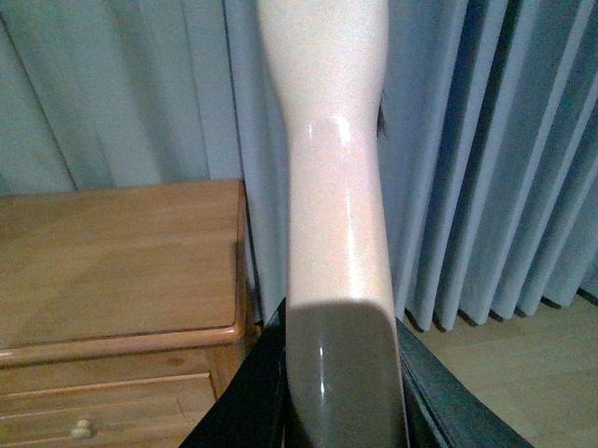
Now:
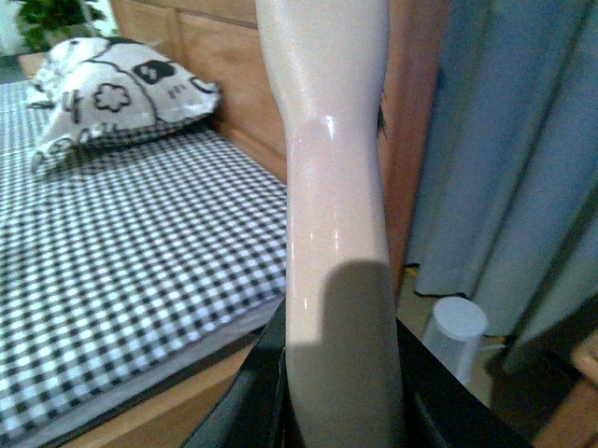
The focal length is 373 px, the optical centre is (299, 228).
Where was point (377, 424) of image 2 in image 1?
on the gripper
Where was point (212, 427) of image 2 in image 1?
on the gripper
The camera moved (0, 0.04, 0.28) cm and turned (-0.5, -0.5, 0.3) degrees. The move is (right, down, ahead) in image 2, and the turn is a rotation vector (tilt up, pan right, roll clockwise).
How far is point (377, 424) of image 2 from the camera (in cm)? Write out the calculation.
Same point in image 1: it moves with the camera, so can't triangulate
Depth: about 6.7 cm
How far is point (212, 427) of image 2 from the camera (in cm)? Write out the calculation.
Same point in image 1: it moves with the camera, so can't triangulate
Depth: about 5.9 cm
